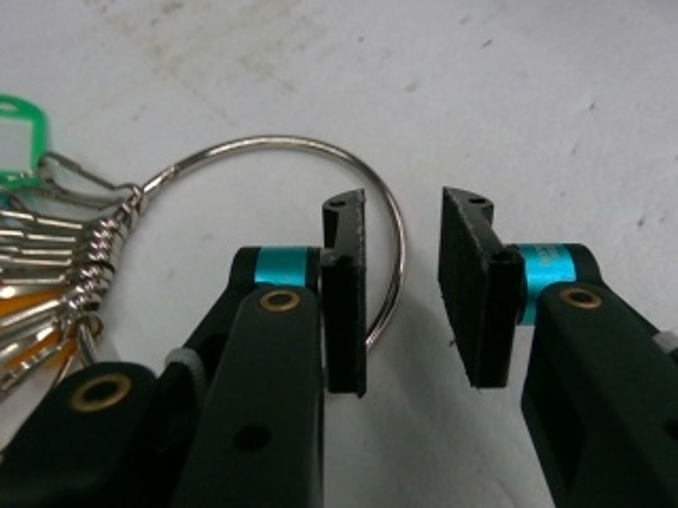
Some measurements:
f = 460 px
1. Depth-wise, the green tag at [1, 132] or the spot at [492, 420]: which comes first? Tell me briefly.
Closer: the spot at [492, 420]
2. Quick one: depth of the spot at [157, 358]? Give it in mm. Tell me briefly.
Somewhere near 117 millimetres.
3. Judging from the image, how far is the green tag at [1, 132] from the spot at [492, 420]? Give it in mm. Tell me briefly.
Just about 175 millimetres.
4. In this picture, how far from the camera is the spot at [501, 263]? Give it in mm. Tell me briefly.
Its depth is about 73 millimetres.
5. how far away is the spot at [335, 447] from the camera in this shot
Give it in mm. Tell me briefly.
101 millimetres or so.
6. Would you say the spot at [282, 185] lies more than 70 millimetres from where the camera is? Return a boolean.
true
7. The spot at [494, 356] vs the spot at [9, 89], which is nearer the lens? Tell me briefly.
That's the spot at [494, 356].
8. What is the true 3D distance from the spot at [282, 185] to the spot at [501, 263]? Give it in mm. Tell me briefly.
~81 millimetres
